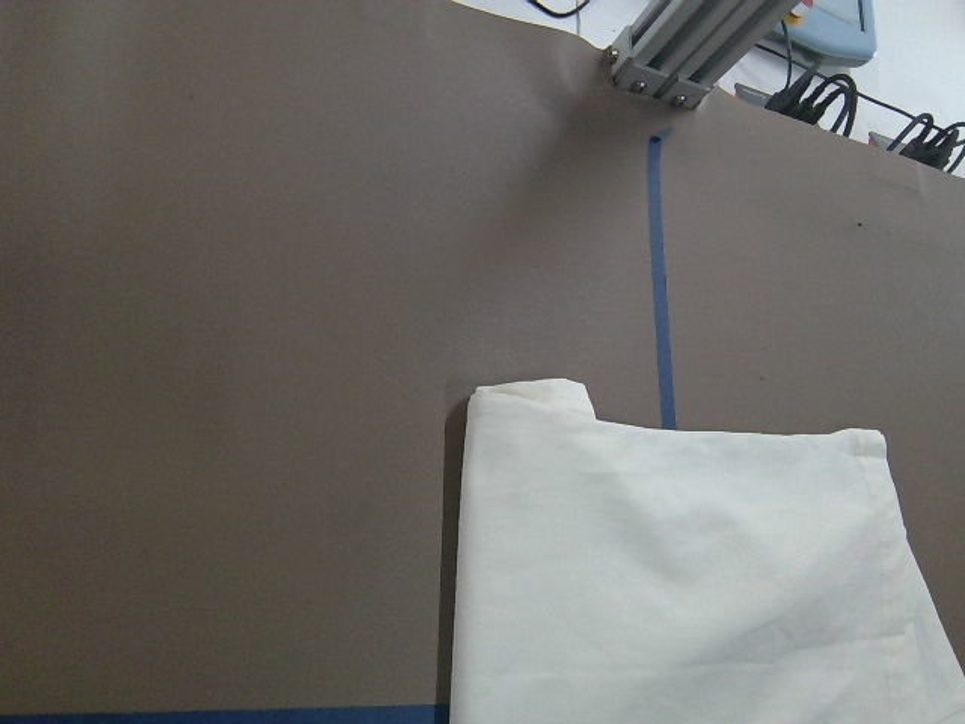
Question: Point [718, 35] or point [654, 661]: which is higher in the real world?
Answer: point [718, 35]

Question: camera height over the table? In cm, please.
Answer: 32.4 centimetres

